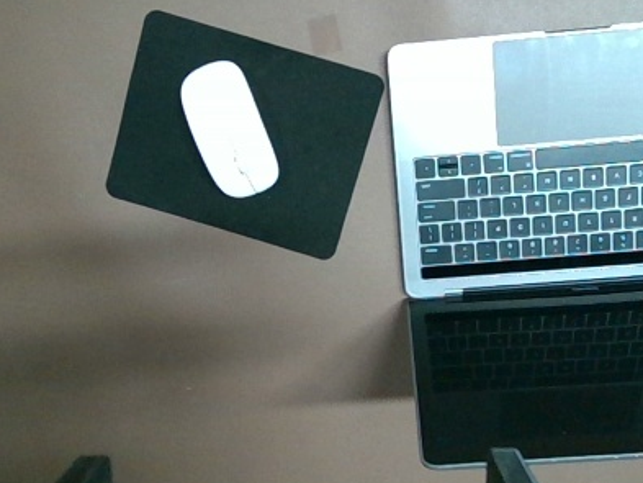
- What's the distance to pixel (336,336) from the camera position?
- ~56 cm
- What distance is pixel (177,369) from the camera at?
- ~58 cm
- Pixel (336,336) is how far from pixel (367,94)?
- ~21 cm
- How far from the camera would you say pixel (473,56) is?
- ~50 cm
